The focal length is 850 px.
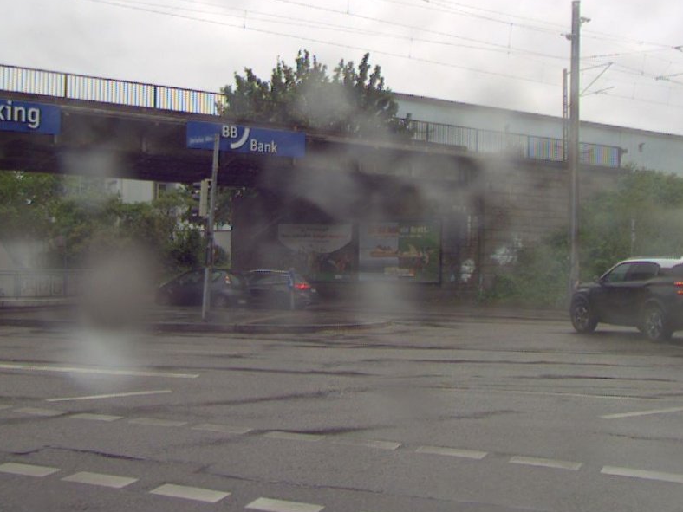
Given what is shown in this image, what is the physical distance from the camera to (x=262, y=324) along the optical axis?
61.8 feet

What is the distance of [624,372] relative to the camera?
11.8 metres

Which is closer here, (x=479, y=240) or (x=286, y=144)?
(x=286, y=144)

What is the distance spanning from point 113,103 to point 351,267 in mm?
14996

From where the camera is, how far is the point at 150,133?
97.2 feet

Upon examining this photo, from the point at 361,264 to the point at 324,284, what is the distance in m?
7.20

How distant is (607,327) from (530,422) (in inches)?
466

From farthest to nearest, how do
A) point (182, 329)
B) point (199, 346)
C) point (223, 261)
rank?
point (223, 261) → point (182, 329) → point (199, 346)

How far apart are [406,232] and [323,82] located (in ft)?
73.5

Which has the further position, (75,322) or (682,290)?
(75,322)

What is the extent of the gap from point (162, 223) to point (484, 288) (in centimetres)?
2068

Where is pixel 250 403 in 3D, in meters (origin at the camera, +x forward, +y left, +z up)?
(8.94, 0.97, -1.49)

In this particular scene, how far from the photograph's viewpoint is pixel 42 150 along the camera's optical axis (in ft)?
101

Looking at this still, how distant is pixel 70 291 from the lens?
24.5 metres

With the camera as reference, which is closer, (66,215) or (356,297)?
(356,297)

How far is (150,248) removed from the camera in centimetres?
4591

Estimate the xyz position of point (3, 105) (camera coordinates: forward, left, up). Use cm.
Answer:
(2512, 1041, 447)

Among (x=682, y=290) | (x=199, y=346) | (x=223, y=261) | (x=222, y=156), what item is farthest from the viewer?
(x=223, y=261)

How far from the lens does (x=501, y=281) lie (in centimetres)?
3799

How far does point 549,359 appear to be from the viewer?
13.2 meters

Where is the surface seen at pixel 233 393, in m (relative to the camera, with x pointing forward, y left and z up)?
(9.75, 1.25, -1.52)

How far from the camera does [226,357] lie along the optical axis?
1306cm

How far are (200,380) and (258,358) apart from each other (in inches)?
94.2
